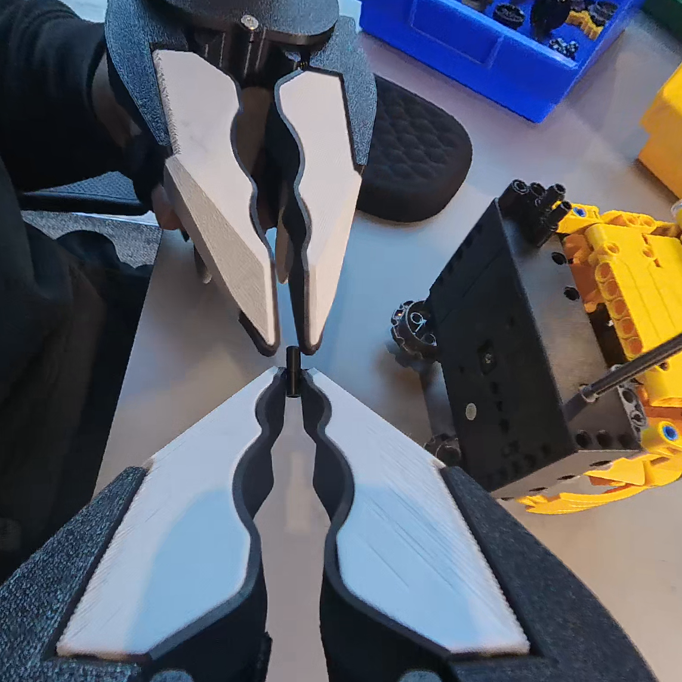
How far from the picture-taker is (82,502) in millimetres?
197

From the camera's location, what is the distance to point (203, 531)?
0.244ft

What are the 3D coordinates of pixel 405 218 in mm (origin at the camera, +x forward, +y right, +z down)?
(346, 40, -77)

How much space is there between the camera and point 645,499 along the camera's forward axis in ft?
0.84

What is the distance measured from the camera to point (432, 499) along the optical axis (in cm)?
8.6

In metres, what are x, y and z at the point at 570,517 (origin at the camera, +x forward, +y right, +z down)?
(0.240, 0.114, 0.091)

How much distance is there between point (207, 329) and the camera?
0.855 ft

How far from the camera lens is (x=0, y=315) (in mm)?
197

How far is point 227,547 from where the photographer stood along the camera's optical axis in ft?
0.24

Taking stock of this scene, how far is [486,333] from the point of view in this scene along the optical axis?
199 millimetres

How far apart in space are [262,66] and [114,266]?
235mm

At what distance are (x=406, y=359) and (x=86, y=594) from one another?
0.23 metres

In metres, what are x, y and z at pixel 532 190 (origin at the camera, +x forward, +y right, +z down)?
(0.201, 0.070, -0.053)

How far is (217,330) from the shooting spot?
0.26 meters
